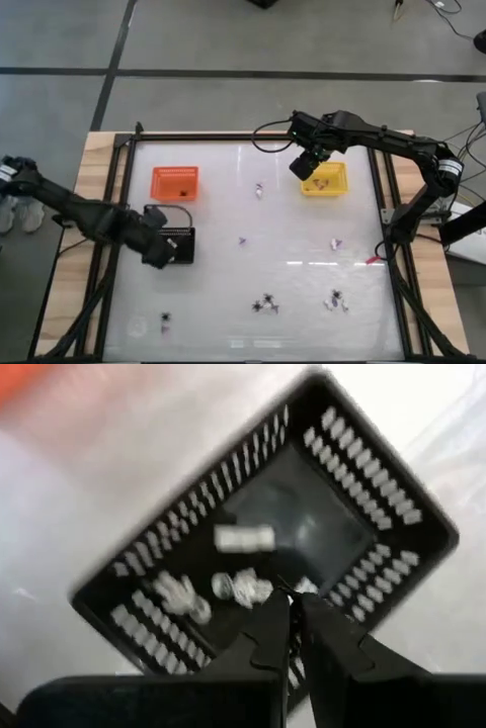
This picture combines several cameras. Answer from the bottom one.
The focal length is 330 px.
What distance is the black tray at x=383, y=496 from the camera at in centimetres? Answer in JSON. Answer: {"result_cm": 17.5}
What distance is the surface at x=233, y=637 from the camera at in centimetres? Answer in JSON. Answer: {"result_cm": 19.7}
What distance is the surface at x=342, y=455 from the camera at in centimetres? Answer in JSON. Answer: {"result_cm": 17.5}
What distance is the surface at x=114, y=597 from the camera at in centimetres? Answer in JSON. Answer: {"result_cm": 15.9}
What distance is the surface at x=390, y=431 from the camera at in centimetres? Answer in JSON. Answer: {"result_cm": 20.8}
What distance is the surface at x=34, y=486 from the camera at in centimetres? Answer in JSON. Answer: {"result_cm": 19.3}
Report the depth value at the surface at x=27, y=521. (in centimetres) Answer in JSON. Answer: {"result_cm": 19.3}
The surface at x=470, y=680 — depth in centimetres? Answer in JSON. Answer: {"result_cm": 3.4}
